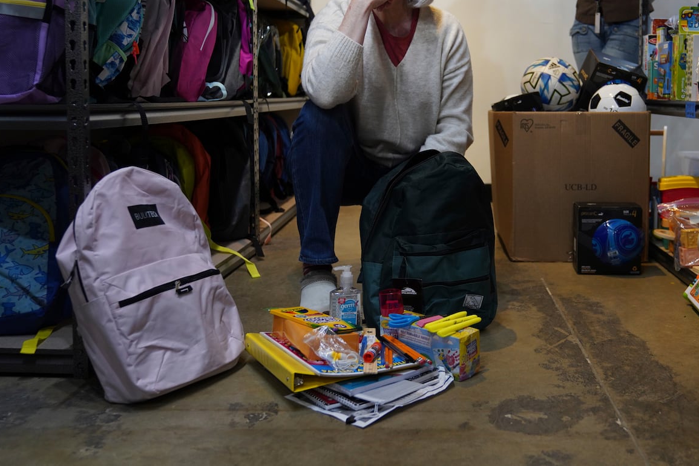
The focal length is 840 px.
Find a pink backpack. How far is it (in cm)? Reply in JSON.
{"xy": [146, 289], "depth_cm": 161.6}
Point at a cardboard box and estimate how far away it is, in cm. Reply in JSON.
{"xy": [563, 173], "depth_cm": 263.7}
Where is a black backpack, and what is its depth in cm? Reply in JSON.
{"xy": [430, 238], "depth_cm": 189.5}
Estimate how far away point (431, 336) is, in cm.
174.4
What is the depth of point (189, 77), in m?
2.36
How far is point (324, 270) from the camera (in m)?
2.08
